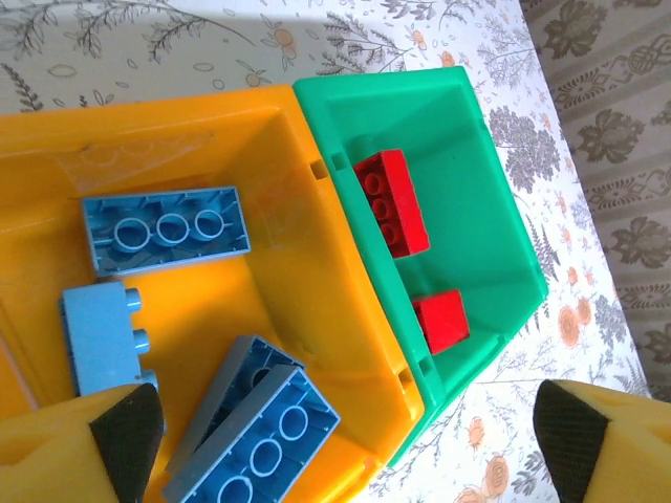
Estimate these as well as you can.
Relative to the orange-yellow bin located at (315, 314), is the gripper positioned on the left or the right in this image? right
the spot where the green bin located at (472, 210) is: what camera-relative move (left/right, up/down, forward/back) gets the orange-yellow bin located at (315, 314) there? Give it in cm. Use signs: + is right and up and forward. [9.0, 5.3, 6.3]
